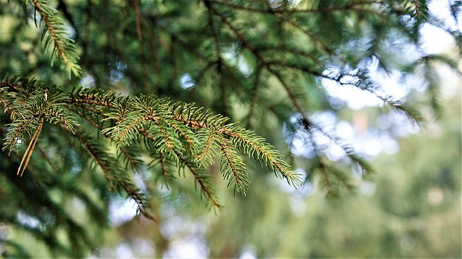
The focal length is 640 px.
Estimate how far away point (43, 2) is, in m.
0.516
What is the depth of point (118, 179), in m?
0.577
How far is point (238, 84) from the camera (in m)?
0.729
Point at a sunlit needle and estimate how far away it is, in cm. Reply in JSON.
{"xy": [30, 149], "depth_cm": 64.6}
